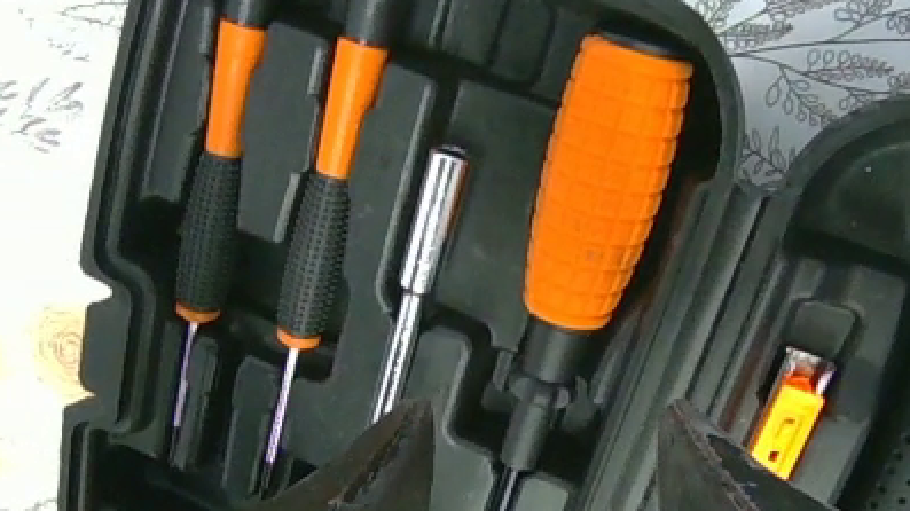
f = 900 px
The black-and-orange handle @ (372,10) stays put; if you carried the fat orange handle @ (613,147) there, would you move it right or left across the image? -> left
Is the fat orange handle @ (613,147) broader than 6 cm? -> No
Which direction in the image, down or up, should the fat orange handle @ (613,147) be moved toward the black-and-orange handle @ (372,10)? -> up
